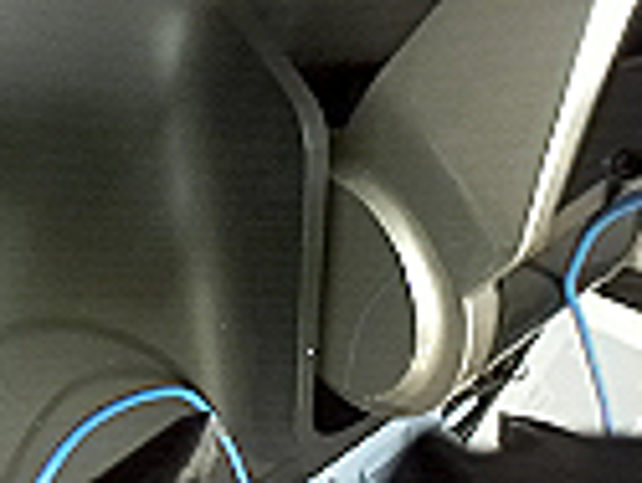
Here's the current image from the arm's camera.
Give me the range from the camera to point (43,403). 160 millimetres.
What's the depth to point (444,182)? 152 millimetres.
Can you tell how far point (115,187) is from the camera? 159 millimetres.
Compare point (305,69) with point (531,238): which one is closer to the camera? Point (531,238).
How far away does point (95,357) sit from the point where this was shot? 169 millimetres.
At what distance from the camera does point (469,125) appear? 143 millimetres.
